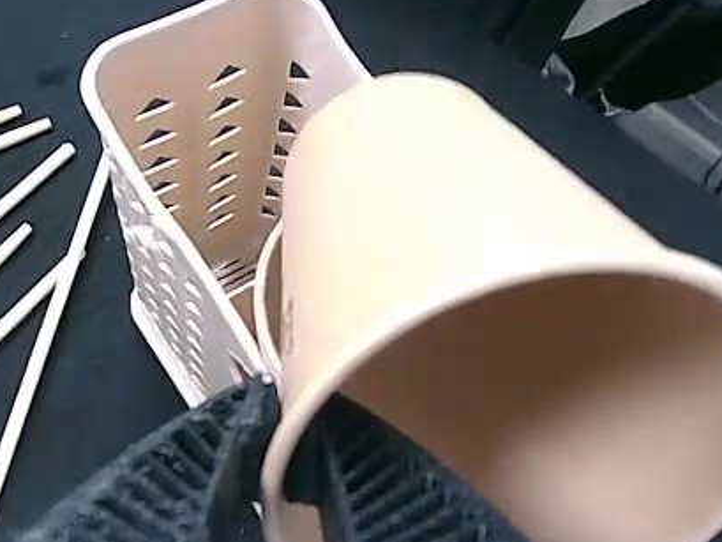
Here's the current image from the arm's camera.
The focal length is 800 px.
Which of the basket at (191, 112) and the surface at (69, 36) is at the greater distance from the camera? The surface at (69, 36) is deeper.
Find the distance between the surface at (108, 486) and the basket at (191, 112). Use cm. ~16.0 cm
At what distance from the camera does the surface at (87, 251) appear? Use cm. About 34.3 cm from the camera.
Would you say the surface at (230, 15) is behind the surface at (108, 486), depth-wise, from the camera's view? Yes.
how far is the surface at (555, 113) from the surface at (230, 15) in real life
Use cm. That's roughly 25.0 cm.
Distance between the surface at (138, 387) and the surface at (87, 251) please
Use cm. Straight line: 6.4 cm.
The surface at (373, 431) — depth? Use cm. Close to 11.5 cm.
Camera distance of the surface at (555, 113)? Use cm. It's roughly 42.5 cm from the lens.
